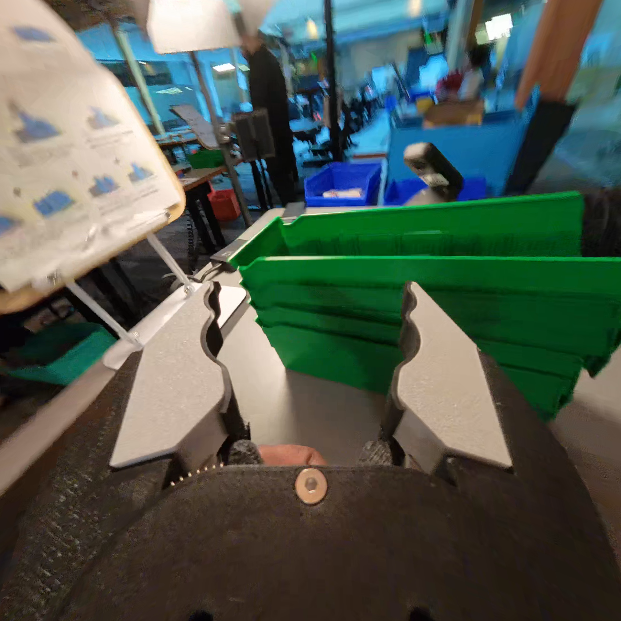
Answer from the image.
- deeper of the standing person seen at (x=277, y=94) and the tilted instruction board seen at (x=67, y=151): standing person
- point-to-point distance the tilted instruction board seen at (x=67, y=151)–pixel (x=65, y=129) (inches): 1.1
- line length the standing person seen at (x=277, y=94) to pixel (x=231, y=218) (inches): 61.1
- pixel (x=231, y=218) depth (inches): 132.5
